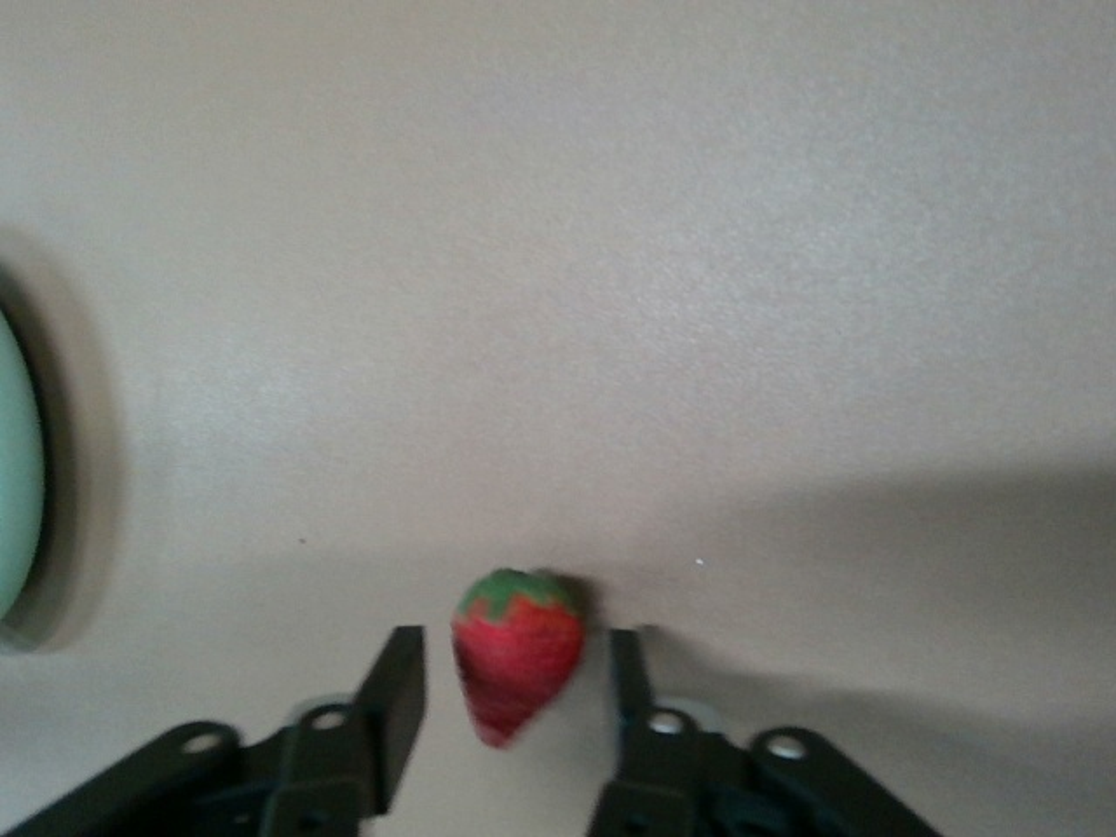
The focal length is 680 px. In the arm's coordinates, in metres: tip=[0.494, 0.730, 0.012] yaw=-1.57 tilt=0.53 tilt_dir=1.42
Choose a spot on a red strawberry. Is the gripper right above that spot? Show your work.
Red strawberry: at (517, 623)
Going straight down, the gripper lands at: (518, 666)
Offset right in the picture: about 0.008 m
Offset up in the picture: about 0.017 m
Picture right, in the arm's axes = (cos(yaw), sin(yaw)) = (cos(-1.57), sin(-1.57)) = (0.001, -1.000)
Picture up, in the arm's axes = (-sin(yaw), cos(yaw)) = (1.000, 0.001)
Move = offset right * picture right + offset up * picture up = 0.008 * (0.001, -1.000) + 0.017 * (1.000, 0.001) = (0.017, -0.008) m
Goal = tip + move = (0.494, 0.730) + (0.017, -0.008) = (0.511, 0.722) m
Distance to move = sqrt(0.017^2 + (-0.008)^2) = 0.019 m
Lined up (within 0.02 m)? 0.019 < 0.02, so yes
